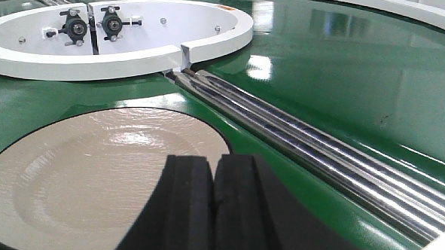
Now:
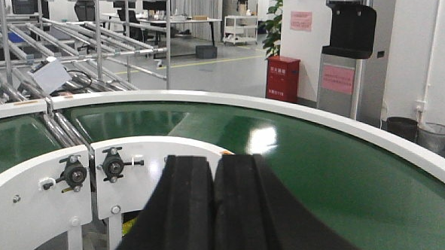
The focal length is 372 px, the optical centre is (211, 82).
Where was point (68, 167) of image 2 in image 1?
[68, 20]
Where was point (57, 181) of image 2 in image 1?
[59, 31]
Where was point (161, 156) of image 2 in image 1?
[158, 17]
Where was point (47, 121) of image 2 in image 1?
[45, 0]
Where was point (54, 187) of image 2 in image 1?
[57, 37]
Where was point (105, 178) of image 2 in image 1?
[105, 37]
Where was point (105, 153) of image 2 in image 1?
[103, 12]
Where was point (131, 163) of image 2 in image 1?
[129, 23]
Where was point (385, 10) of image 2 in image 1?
out of view
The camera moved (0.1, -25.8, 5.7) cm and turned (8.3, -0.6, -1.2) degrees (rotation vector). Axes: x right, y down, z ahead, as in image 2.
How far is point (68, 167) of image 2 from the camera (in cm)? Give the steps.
In image 1: (68, 20)
Lens distortion: small
Corrected for the turn = (68, 20) rotated by (-8.3, 0.6, 1.2) degrees = (75, 72)
Disparity in y = 72 - 167 = -95 px
Pixels from centre = 72 - 82 = -10 px
Depth = (focal length * move down - pixels from centre * move ahead) / disparity = (372 * (-25.8) - (-10) * 5.7) / (-95) = (-9597.6 - (-57)) / (-95) = -9540.6 / (-95) = 100.4 cm
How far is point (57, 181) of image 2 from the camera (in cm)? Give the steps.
In image 1: (59, 31)
Lens distortion: small
Corrected for the turn = (59, 31) rotated by (-8.3, 0.6, 1.2) degrees = (66, 82)
Disparity in y = 82 - 181 = -99 px
Pixels from centre = 82 - 82 = 0 px
Depth = (focal length * move down - pixels from centre * move ahead) / disparity = (372 * (-25.8) - 0 * 5.7) / (-99) = (-9597.6 - 0) / (-99) = -9597.6 / (-99) = 96.9 cm
